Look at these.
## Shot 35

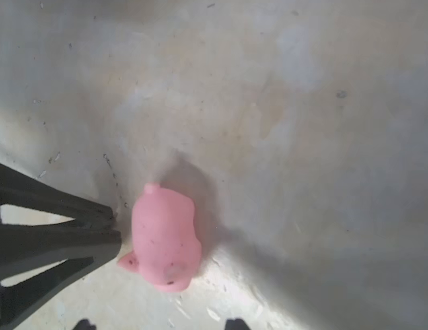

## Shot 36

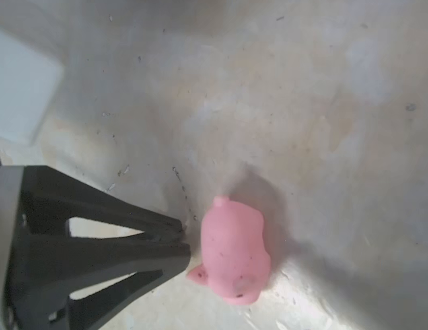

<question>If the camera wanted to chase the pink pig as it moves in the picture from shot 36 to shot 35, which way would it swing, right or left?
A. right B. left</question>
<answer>B.</answer>
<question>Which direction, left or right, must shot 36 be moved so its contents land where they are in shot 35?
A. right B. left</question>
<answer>B.</answer>
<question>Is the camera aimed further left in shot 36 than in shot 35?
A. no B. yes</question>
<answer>B.</answer>
